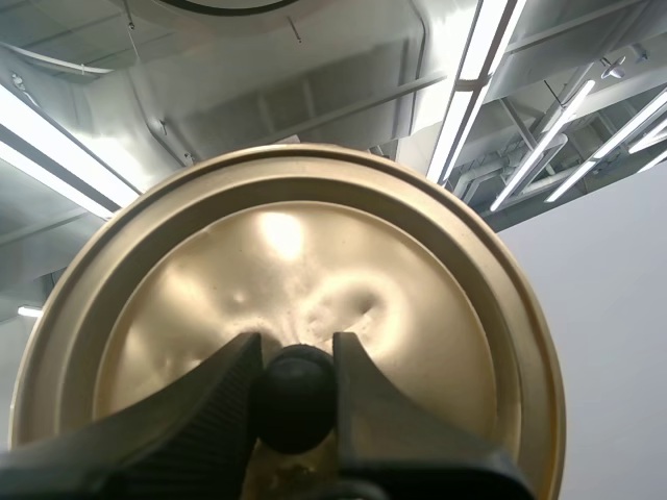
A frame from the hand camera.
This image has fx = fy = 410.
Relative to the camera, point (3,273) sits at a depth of 216.4 centimeters.
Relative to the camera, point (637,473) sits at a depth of 29.5 centimeters.
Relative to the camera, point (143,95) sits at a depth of 145.8 centimeters.
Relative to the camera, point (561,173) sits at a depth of 298.8 centimeters.
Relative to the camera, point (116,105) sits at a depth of 154.1 centimeters.
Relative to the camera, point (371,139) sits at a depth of 190.2 centimeters.
